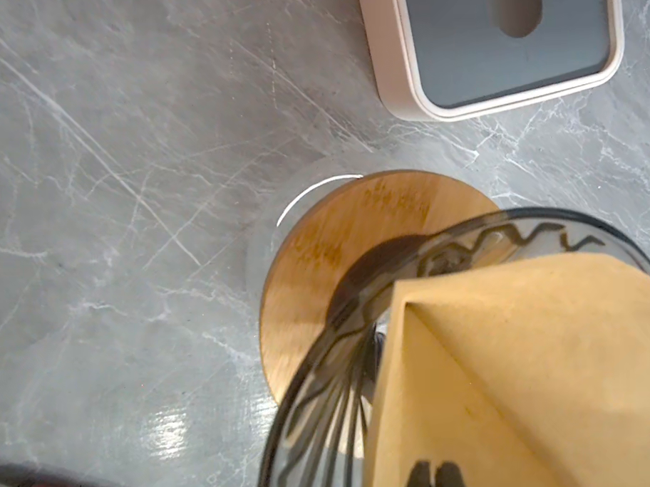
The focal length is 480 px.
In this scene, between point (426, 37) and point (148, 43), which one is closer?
point (426, 37)

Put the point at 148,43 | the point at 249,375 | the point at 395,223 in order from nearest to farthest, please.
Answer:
the point at 395,223
the point at 148,43
the point at 249,375

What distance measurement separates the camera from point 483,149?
0.286m

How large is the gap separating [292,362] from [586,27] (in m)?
0.207

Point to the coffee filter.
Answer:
(545, 390)

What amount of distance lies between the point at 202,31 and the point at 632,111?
276 millimetres

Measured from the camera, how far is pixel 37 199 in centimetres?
26.0

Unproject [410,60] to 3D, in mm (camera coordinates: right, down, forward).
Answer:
(39, -78, 210)

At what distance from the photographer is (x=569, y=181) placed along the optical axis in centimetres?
29.9

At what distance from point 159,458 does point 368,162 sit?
190 millimetres

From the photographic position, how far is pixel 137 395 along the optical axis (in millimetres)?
286

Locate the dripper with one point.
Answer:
(318, 451)

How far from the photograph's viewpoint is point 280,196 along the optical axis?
0.901ft

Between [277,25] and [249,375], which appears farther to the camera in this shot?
[249,375]

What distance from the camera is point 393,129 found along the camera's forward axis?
27.6 cm

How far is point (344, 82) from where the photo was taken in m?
0.267

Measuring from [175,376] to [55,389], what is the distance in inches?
2.08

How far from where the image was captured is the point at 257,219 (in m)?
0.276

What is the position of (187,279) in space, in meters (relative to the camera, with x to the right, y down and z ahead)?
(-0.069, 0.017, 0.277)
